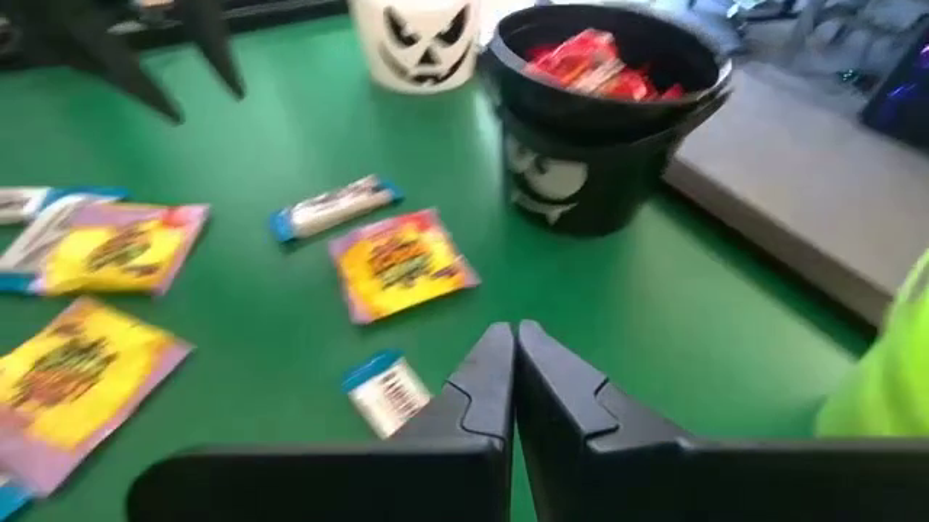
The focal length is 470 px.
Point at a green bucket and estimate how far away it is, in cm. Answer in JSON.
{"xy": [876, 406], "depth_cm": 19.9}
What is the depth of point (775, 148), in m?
2.041
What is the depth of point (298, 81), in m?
0.467
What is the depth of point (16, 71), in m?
0.451
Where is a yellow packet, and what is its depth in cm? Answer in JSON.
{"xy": [401, 263], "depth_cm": 29.7}
